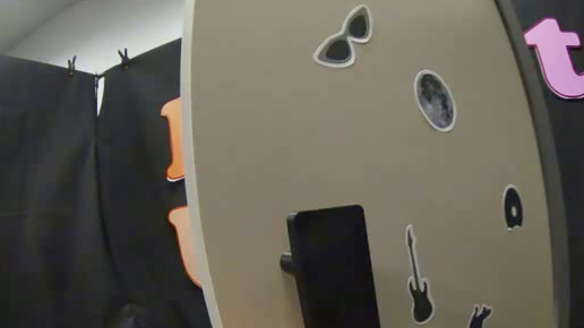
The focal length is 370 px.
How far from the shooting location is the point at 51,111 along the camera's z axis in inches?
43.91

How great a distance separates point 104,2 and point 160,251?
62.45 inches

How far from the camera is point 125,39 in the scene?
1.48 metres

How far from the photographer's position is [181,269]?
1000 mm

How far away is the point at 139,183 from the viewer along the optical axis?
1.11 meters

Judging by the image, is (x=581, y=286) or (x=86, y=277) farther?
(x=86, y=277)

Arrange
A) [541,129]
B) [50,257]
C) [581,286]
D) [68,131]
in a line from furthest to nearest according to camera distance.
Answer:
1. [68,131]
2. [50,257]
3. [581,286]
4. [541,129]

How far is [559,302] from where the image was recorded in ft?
0.91

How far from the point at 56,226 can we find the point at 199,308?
0.55 metres

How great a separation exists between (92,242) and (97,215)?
105mm

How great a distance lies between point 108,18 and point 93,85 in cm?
62.0

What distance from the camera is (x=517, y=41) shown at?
337 millimetres

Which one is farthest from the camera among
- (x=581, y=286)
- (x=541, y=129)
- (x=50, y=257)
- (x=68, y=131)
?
(x=68, y=131)

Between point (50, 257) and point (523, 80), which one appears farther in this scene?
point (50, 257)

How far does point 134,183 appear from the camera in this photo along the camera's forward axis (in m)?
1.11

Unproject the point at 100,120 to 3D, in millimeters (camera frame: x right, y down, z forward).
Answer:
(-698, -196, 1209)

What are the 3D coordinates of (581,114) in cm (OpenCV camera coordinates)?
(67.3, -16.2, 68.2)

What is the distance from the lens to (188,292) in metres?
0.98

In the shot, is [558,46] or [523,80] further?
[558,46]

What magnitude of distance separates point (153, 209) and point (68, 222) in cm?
30.8

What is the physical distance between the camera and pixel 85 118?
1.20 m

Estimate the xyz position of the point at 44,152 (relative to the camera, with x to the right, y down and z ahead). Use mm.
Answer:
(-845, -76, 1052)

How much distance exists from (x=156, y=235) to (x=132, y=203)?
0.492ft
